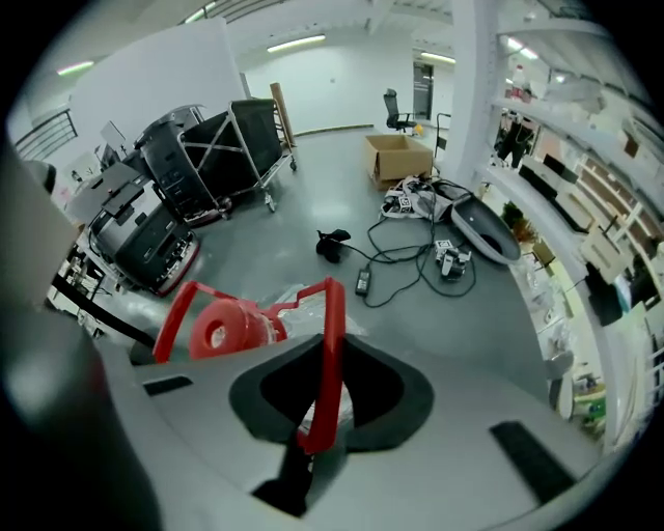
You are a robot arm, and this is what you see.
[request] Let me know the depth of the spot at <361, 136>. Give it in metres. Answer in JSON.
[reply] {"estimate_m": 2.549}
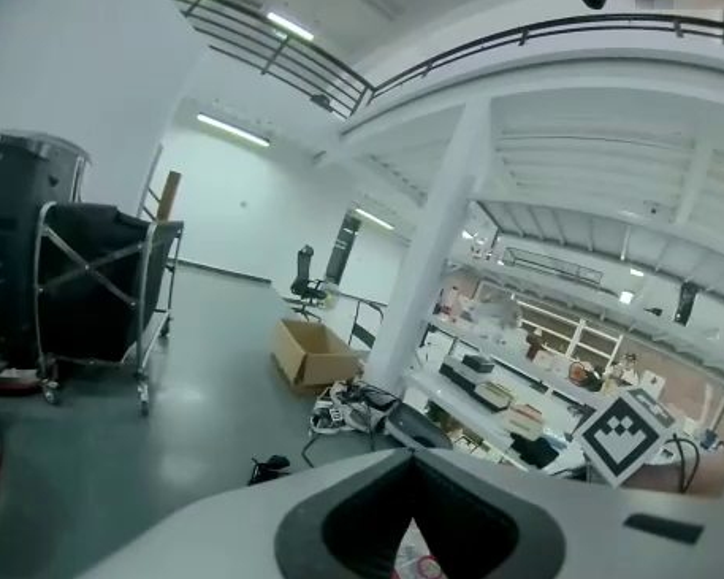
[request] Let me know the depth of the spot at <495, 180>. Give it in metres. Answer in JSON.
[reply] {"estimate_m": 2.414}
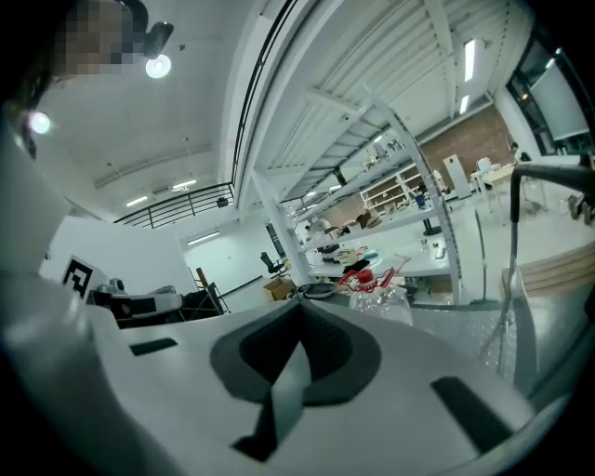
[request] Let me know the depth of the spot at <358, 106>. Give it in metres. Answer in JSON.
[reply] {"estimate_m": 1.865}
